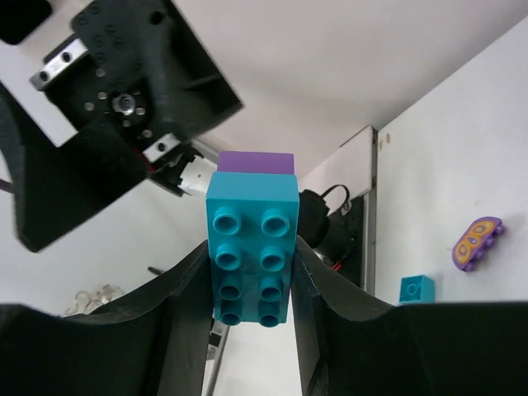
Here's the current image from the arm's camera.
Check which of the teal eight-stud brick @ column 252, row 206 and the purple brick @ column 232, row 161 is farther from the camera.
the purple brick
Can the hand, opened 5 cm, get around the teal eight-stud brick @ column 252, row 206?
yes
